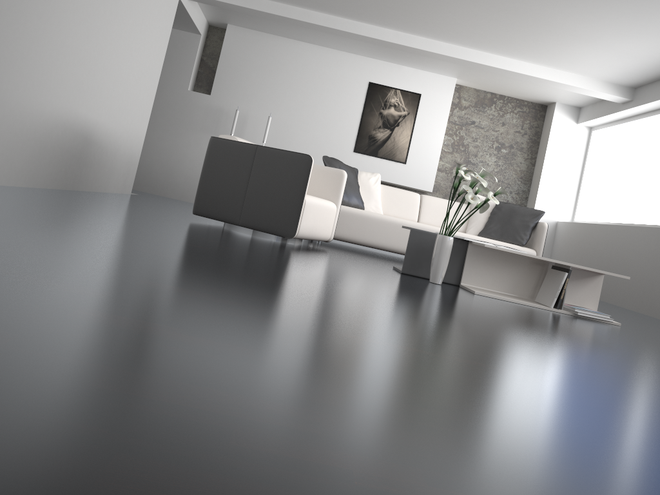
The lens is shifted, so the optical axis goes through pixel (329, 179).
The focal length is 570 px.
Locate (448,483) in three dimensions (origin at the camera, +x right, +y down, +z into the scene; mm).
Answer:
(147, 378, 705)

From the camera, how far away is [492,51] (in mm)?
6519

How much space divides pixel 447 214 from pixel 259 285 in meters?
2.00

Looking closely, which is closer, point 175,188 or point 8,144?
point 8,144

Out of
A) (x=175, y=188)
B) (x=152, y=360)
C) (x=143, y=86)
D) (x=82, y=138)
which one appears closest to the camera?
(x=152, y=360)

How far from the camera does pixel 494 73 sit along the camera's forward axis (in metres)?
6.82

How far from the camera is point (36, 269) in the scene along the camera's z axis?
1384 millimetres

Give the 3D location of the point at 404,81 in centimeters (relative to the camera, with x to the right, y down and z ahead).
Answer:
(103, -136, 788)

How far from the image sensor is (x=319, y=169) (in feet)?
15.5

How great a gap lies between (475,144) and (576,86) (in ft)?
6.00

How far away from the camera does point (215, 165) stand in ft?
14.0

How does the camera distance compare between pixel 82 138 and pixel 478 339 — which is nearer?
pixel 478 339

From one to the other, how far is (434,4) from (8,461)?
5.55 meters

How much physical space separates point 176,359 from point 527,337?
1588 mm

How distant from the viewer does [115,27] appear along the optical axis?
4.78 m

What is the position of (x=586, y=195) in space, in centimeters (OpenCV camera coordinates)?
(355, 22, 787)

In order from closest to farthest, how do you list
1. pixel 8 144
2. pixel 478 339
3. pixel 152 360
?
1. pixel 152 360
2. pixel 478 339
3. pixel 8 144

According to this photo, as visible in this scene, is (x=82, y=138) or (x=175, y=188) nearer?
(x=82, y=138)

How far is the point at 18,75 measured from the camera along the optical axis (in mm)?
3465

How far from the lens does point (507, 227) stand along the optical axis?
567cm

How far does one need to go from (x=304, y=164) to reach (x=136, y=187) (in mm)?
4352

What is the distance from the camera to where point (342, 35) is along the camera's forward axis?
6688 millimetres

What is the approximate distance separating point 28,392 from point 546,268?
12.0 feet
